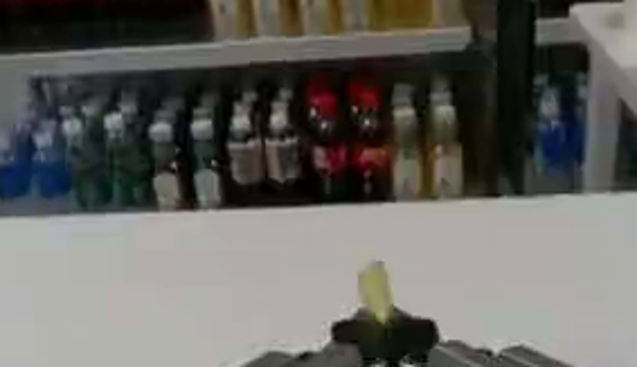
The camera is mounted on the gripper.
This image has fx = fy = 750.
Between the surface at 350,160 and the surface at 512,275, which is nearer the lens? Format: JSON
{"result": "surface at 512,275"}
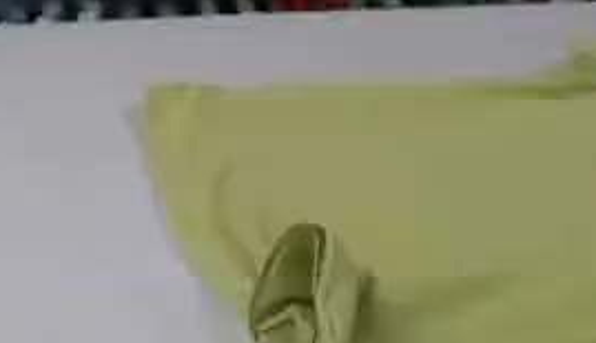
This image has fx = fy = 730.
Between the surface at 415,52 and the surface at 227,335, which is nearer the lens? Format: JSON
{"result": "surface at 227,335"}
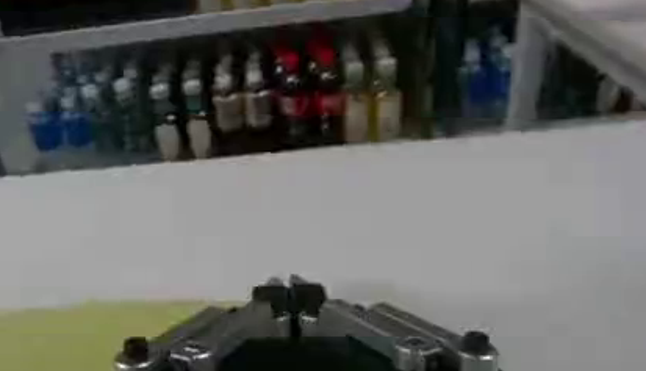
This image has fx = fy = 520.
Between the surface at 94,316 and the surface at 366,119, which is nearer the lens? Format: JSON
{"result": "surface at 94,316"}
